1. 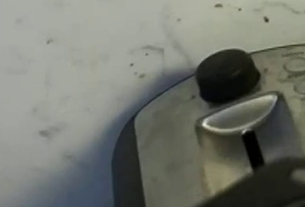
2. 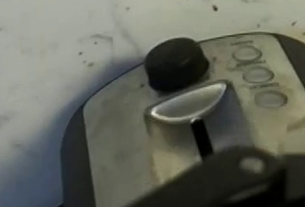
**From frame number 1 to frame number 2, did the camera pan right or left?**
Right

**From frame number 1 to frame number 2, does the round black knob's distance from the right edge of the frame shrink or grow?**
Grow

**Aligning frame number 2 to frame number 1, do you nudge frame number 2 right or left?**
Right

